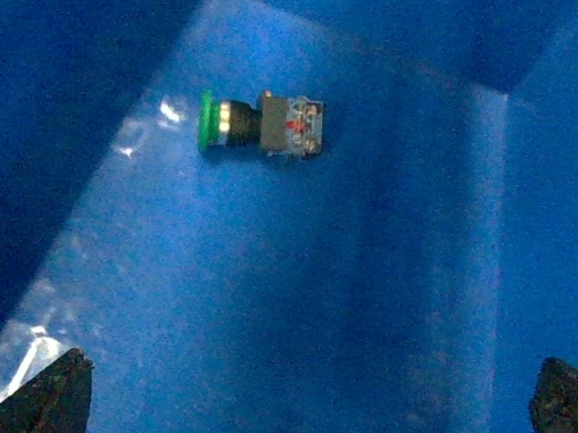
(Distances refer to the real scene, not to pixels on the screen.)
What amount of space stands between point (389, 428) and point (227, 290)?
0.120m

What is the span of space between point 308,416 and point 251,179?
15.3cm

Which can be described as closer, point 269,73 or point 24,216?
point 24,216

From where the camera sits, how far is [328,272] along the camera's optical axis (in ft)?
1.093

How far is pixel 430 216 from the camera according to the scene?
1.232ft

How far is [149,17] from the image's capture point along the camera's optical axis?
0.397 metres

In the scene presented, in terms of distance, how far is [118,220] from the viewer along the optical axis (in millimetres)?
313

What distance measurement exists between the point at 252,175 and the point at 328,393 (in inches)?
5.77

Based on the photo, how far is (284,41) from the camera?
0.418 m

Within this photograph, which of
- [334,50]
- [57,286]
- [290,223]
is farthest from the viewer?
[334,50]

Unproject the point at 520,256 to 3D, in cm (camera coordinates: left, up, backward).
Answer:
(-14.8, -2.6, -34.9)

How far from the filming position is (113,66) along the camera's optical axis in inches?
14.50

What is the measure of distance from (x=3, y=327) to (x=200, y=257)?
0.113 m

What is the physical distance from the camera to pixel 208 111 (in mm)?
336

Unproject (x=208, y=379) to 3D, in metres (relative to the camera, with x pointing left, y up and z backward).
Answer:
(0.044, -0.088, -0.282)

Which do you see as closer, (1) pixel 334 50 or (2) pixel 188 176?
(2) pixel 188 176

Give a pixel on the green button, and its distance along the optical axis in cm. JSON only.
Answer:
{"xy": [263, 125], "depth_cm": 34.7}

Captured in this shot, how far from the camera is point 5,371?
25.7cm
